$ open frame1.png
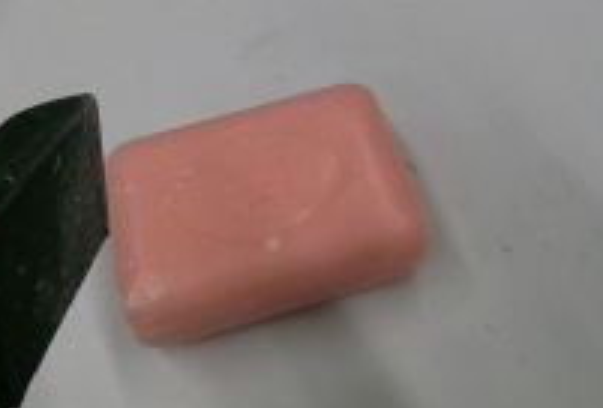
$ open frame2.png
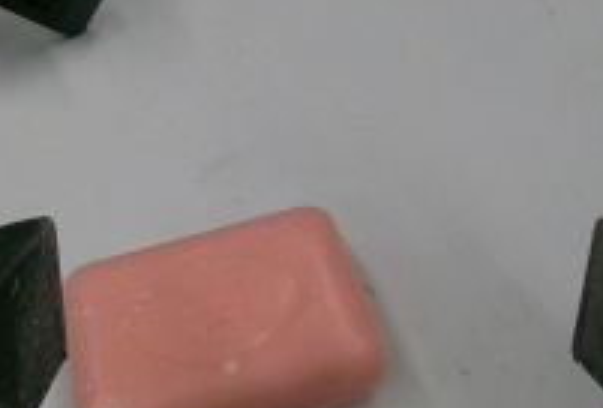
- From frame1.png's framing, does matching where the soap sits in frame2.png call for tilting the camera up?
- Yes.
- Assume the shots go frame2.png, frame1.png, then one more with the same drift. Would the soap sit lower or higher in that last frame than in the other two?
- Higher.
